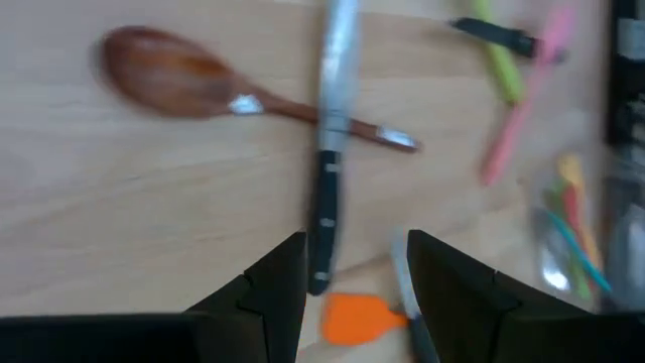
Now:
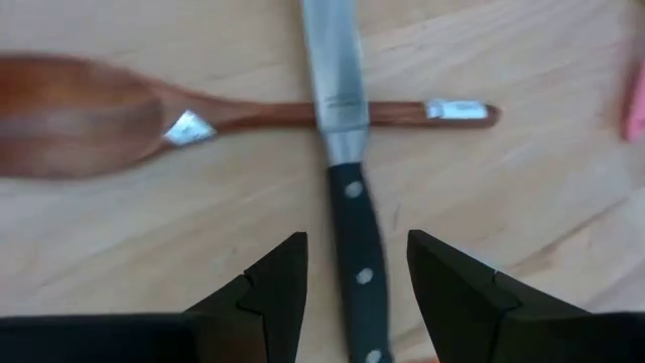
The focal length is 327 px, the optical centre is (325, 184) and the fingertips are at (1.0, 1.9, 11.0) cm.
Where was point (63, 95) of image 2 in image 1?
[175, 61]
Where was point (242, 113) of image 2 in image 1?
[279, 104]
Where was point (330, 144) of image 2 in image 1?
[322, 137]
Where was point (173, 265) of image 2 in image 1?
[208, 190]
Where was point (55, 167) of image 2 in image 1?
[158, 105]
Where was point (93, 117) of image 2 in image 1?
[189, 80]
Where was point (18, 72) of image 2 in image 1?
[155, 41]
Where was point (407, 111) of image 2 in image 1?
[370, 130]
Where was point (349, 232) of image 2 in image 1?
[324, 192]
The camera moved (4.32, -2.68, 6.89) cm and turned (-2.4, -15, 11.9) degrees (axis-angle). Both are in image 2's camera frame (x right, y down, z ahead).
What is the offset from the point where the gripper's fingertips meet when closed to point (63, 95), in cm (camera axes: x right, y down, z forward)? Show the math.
Same point in image 1: (175, 61)
Lens distortion: small
Without the rotation = (175, 61) rotated by (2.4, 15, -11.9) degrees = (246, 80)
Disparity in x = 246 − 63 = 183 px
Pixels from centre = 246 − 325 = -79 px
Depth = (focal length × move right − pixels from centre × move ahead) ÷ disparity = (327 × 4.32 − (-79) × 6.89) ÷ 183 = (1412.64 − (-544.31)) ÷ 183 = 1956.95 ÷ 183 = 10.7 cm
Right of the camera ≈ -8.7 cm
Down from the camera ≈ -3.0 cm
Offset = (right, down, depth) − fingertips = (-8.7, -3.0, 10.7) − (1.0, 1.9, 11.0) = (-9.7, -4.9, -0.3) cm
Between the fingers? no
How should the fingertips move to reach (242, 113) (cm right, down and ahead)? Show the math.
Same point in image 1: (279, 104)
Lens distortion: small
Without the rotation = (279, 104) rotated by (2.4, 15, -11.9) degrees = (347, 93)
Disparity in x = 347 − 242 = 105 px
Pixels from centre = 347 − 325 = 22 px
Depth = (focal length × move right − pixels from centre × move ahead) ÷ disparity = (327 × 4.32 − 22 × 6.89) ÷ 105 = (1412.64 − 151.58) ÷ 105 = 1261.06 ÷ 105 = 12.0 cm
Right of the camera = (x − centre x) × depth ÷ focal length = (242 − 325) × 12.0 ÷ 327 = -3.0 cm
Down from the camera = (y − centre y) × depth ÷ focal length = (113 − 184) × 12.0 ÷ 327 = -2.6 cm
Offset = (right, down, depth) − fingertips = (-3.0, -2.6, 12.0) − (1.0, 1.9, 11.0) = (-4.0, -4.5, 1.0) cm
Between the fingers? no
